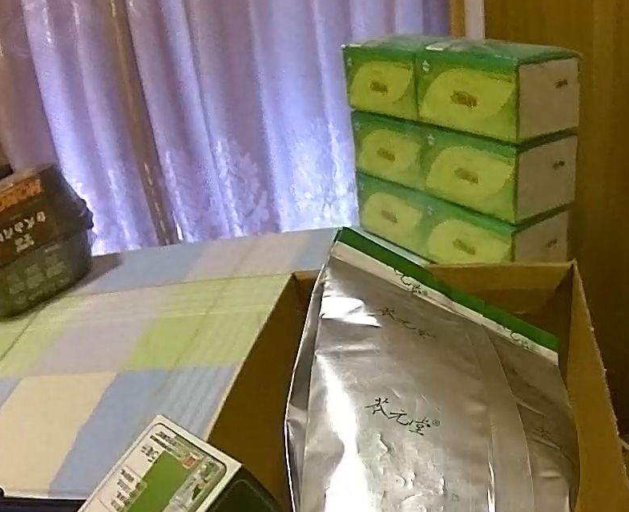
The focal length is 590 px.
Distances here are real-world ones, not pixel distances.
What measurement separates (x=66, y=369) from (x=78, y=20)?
121.6 cm

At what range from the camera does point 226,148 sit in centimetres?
166.5

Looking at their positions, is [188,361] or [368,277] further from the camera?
[188,361]

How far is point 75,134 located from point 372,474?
1.76 m

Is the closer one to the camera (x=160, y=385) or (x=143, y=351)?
(x=160, y=385)

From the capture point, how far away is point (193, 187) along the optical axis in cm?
172.7

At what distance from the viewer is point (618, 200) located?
0.72 m

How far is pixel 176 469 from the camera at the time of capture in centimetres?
18.5

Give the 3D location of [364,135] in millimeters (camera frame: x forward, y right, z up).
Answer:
(711, 56, 145)

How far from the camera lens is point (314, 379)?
129 millimetres

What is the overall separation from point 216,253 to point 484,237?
0.38m

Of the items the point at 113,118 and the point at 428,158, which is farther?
the point at 113,118

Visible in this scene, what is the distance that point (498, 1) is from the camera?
0.64 meters

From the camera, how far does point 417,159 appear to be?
2.101 ft

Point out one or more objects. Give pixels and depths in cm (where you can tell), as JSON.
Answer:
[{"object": "medicine box", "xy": [159, 502], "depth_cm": 17.6}, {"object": "silver foil bag", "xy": [431, 478], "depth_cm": 10.4}, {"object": "dark tub", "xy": [22, 241], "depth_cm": 75.0}, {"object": "cardboard box", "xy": [587, 397]}]

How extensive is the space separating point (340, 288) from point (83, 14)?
5.395 ft

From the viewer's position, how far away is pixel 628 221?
2.384 ft

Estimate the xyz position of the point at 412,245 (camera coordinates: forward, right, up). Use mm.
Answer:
(699, 113, 13)
